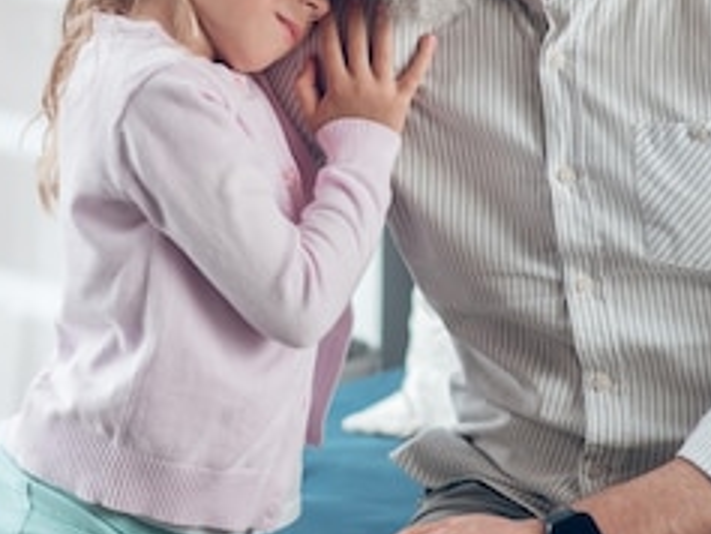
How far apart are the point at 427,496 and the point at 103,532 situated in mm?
306

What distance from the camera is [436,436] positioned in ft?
7.64

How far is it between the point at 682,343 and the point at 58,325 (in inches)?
18.1

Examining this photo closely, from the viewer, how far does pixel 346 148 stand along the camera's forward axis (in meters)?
2.13

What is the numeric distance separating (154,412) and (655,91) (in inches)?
17.4

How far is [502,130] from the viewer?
2224 mm

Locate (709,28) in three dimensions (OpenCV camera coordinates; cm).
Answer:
(26, -17, 218)

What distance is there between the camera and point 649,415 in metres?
2.21

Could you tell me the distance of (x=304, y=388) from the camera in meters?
2.17

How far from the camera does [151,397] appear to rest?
2083 mm

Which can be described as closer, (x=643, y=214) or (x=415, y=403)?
(x=643, y=214)

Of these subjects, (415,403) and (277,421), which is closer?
(277,421)

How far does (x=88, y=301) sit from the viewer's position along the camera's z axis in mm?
2122

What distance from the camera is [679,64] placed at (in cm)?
219

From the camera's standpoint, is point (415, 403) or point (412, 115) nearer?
point (412, 115)

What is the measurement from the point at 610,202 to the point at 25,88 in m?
1.27

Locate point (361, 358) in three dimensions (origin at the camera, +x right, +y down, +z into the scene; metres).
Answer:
(0.01, 0.10, 3.38)

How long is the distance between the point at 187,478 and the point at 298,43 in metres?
0.34

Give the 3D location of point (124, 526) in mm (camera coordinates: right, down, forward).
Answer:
(-164, 184, 2118)

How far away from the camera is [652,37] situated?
2193mm

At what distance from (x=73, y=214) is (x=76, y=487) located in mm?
193
